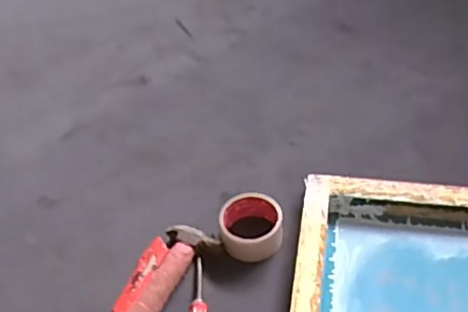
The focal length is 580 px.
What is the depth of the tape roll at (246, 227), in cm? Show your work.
Edge pixels: (251, 192), (251, 262)
Actual span ≈ 10.0 cm
Span in pixels = 262 - 192 = 70 px
Distance = focal length · actual span / span in pixels = 580 · 10.0 / 70 = 82.9 cm
